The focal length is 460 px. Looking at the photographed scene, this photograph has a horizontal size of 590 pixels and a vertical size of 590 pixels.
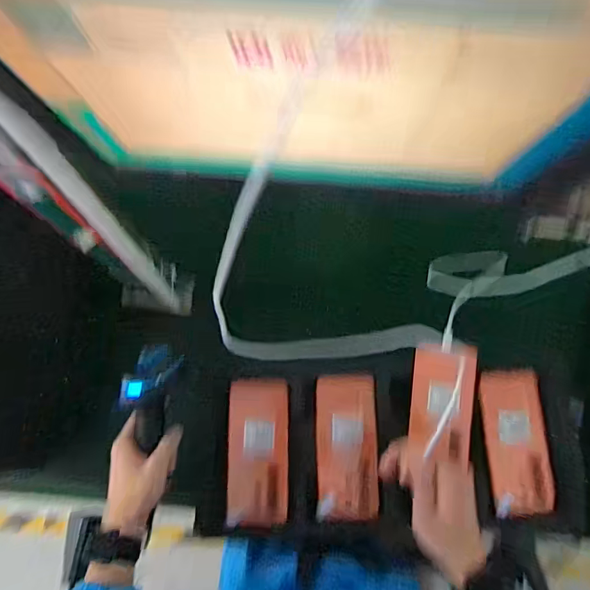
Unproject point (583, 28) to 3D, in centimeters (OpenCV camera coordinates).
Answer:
(14.0, -13.0, 22.5)

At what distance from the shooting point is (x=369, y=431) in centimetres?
60.9

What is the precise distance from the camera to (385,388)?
2.016ft

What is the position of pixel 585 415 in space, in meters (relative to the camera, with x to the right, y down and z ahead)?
(0.474, 0.196, 0.753)

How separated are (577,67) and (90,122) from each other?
0.297 meters

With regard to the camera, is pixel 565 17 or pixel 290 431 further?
pixel 290 431

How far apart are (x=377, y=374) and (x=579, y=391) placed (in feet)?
1.276

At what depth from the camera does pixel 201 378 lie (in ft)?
2.192

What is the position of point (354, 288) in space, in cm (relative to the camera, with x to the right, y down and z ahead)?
(7.9, -0.9, 60.6)

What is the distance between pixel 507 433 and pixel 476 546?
206mm

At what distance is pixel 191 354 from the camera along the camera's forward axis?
677mm

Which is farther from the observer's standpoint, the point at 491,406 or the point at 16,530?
the point at 16,530

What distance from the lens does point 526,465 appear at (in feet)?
1.954

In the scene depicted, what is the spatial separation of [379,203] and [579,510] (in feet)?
1.948

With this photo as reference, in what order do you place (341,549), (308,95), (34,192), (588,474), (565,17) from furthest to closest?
(588,474) > (341,549) > (34,192) > (308,95) > (565,17)

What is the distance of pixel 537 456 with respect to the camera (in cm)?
59.5

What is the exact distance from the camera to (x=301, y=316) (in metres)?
0.605

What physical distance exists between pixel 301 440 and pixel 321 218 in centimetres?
29.1

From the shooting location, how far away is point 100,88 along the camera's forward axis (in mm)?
271

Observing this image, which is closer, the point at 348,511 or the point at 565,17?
the point at 565,17

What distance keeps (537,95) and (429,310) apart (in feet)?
1.209

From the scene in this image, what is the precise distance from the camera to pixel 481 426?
0.609 metres

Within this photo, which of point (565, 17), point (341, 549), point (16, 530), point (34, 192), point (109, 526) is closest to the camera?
point (565, 17)
